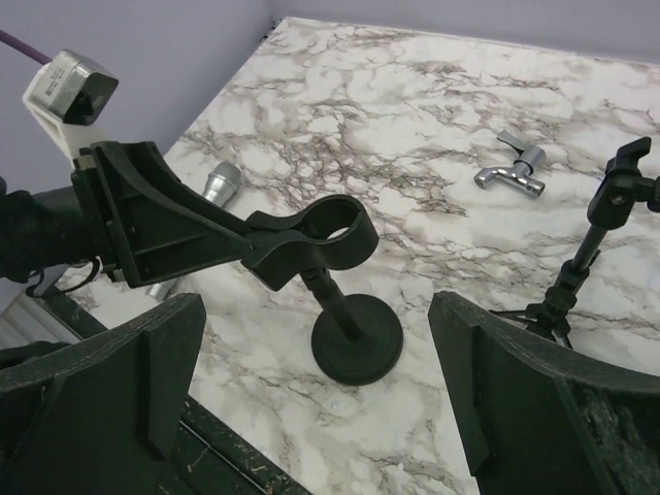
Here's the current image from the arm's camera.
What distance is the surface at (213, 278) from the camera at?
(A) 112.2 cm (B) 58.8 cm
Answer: (B)
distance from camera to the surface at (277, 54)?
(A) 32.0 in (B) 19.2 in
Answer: (A)
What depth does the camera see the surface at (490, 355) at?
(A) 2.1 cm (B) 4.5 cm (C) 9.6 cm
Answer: (C)
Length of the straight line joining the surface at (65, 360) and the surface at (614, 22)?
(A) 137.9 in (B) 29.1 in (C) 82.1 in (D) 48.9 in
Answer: (B)
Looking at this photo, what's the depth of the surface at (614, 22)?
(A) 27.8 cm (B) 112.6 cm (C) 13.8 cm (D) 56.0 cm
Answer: (D)
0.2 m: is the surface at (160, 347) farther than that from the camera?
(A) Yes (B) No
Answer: (B)
